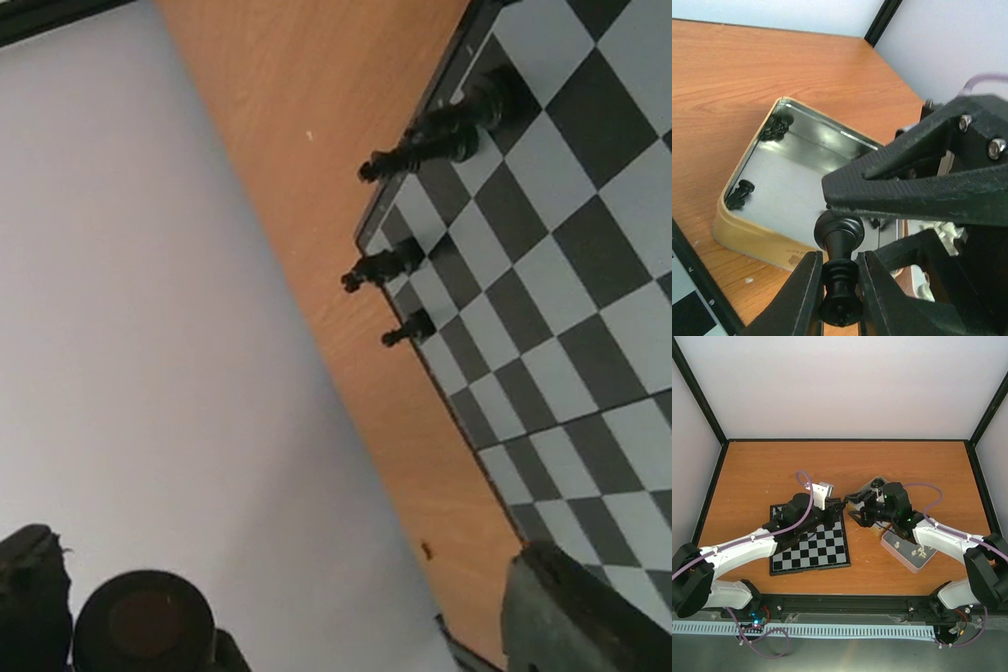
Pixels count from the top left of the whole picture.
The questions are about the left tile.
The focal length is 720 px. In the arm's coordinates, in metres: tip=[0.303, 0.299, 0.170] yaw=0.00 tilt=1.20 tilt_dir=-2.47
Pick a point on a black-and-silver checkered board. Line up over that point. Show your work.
Black-and-silver checkered board: at (648, 250)
Where the gripper would land: (294, 561)
Error right in the image ≈ -0.042 m (measured in the arm's xy plane; from this camera angle, the point appears right of the landing spot)
Error up in the image ≈ -0.080 m (measured in the arm's xy plane; from this camera angle, the point appears above the landing spot)
Image right, in the arm's axes = (cos(yaw), sin(yaw)) = (cos(0.00), sin(0.00)) = (1.000, 0.000)
Image up, in the arm's axes = (-sin(yaw), cos(yaw)) = (0.000, 1.000)
Move = error right × image right + error up × image up = -0.042 × (1.000, 0.000) + (-0.080) × (0.000, 1.000) = (-0.042, -0.080) m
New position = tip + move = (0.303, 0.299) + (-0.042, -0.080) = (0.261, 0.219) m
Distance to move = √((-0.042)² + (-0.080)²) = 0.090 m
Already lined up (within 0.02 m)? 0.090 ≥ 0.02, so no
